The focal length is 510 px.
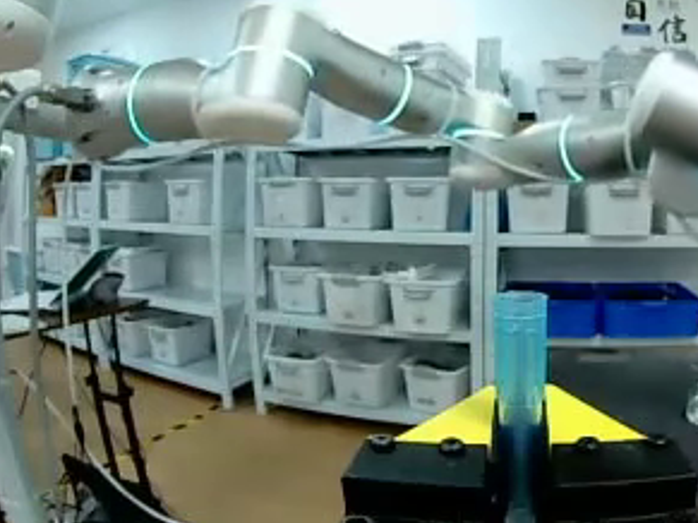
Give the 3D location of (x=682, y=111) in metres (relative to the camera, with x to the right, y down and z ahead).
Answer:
(0.298, -0.137, 0.374)

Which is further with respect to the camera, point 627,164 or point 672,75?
point 627,164

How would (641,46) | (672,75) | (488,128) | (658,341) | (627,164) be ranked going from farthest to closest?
1. (641,46)
2. (658,341)
3. (488,128)
4. (627,164)
5. (672,75)

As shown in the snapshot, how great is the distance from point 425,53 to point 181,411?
2.212 meters

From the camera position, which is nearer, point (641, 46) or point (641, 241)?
point (641, 241)

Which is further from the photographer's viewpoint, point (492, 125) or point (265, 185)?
point (265, 185)

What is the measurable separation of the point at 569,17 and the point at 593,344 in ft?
5.679

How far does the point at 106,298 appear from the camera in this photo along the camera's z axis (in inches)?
61.58

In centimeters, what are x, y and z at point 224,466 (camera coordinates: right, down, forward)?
(-59.2, 86.6, 202.9)

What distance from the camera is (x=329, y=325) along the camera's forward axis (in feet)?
7.735

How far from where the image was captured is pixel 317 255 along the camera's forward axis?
2922 millimetres

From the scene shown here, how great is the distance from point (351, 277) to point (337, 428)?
77.7cm

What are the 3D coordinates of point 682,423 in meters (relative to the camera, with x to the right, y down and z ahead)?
(0.415, 0.230, 0.535)

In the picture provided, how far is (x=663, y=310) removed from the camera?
5.561ft

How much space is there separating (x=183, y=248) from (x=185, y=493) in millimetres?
1889

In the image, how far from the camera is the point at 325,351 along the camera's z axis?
2.728 metres

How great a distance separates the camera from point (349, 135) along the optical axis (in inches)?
91.64

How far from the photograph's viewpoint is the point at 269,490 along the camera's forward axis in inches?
72.85

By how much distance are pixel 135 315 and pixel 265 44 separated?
305.9 cm

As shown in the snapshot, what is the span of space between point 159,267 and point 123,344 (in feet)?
1.867

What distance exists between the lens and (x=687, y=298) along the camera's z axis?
5.931ft

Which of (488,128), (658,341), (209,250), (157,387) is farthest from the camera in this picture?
(209,250)

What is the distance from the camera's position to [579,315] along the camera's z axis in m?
1.846
